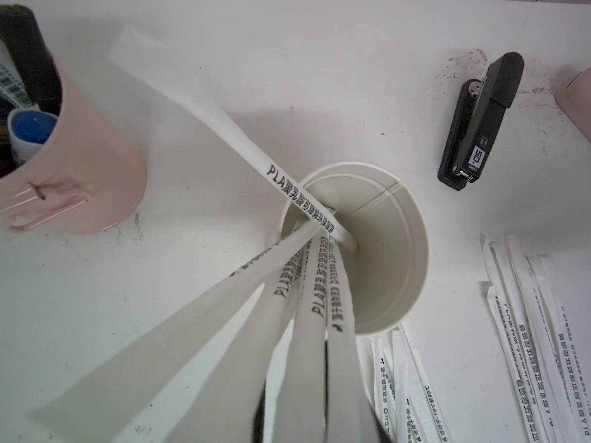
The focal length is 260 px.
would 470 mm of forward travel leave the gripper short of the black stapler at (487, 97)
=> no
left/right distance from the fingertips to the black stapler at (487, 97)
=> right 207 mm
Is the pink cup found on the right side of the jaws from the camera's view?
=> no
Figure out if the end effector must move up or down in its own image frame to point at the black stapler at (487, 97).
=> up
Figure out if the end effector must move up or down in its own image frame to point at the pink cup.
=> up
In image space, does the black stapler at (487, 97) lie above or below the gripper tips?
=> above
